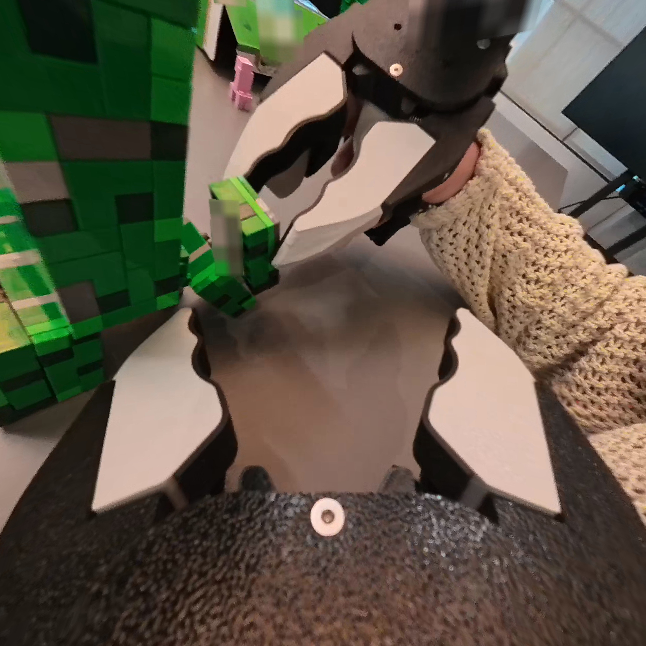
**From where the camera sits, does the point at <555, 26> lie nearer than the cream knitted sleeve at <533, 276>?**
no

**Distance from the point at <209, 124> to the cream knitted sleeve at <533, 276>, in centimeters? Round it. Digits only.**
32

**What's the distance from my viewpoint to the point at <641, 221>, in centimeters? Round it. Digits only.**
252

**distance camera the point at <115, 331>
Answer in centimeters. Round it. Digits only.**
14

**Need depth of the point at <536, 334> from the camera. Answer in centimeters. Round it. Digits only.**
25

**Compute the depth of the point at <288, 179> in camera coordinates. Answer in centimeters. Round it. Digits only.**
17

